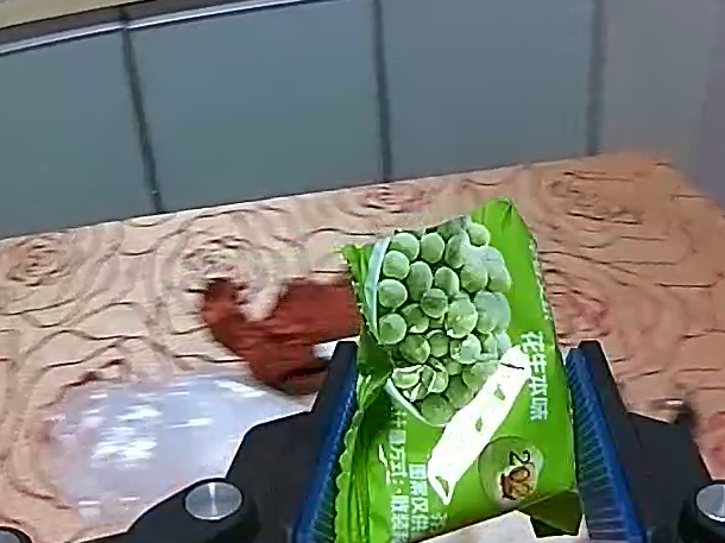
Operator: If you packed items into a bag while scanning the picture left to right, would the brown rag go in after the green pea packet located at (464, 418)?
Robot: no
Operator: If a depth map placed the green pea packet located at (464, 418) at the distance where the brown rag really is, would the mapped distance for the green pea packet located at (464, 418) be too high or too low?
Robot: too high
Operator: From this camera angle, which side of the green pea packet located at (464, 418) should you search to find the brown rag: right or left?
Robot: left
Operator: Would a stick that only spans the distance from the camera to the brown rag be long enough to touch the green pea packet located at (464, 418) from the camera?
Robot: yes
